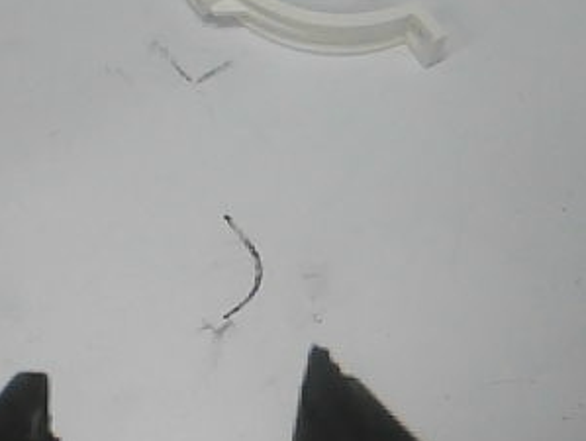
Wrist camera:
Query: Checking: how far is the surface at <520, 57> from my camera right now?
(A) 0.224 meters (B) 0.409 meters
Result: B
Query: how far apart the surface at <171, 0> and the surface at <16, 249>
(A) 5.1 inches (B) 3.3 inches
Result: A
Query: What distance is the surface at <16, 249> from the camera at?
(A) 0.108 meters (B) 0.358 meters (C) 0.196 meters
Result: B
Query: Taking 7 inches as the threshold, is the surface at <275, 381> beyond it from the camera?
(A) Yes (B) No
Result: A
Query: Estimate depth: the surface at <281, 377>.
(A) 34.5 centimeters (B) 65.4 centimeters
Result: A
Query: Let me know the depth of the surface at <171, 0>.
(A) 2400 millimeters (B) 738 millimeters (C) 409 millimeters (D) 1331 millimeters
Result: C
